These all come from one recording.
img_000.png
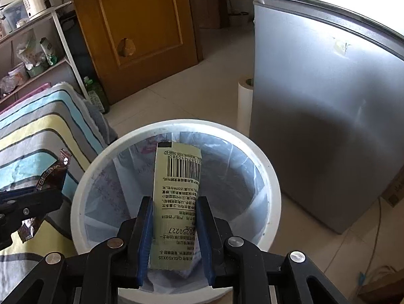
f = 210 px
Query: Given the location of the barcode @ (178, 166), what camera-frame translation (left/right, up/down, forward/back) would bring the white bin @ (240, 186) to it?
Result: Left 9.6 cm; up 4.2 cm; back 16.3 cm.
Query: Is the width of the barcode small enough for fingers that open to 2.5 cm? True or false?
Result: True.
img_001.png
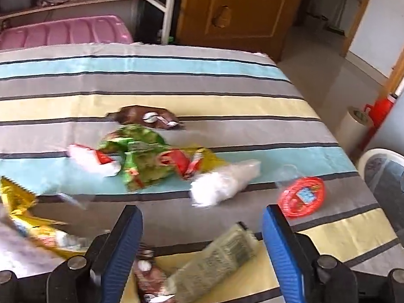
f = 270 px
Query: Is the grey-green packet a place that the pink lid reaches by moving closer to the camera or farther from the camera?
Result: Closer.
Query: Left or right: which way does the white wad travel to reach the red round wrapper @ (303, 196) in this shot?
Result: Right.
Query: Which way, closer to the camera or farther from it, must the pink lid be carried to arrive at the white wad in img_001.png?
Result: Closer.
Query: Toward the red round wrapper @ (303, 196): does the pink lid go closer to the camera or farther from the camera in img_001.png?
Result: Closer.
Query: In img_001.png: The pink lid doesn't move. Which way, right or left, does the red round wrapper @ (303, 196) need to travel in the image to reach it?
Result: Left.
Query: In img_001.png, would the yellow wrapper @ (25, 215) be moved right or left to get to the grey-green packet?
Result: Right.
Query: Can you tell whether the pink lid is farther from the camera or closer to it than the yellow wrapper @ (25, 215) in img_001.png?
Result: Farther.
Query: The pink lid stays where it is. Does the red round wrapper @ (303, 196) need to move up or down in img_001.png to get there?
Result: Up.
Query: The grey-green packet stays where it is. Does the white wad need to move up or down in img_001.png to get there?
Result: Down.
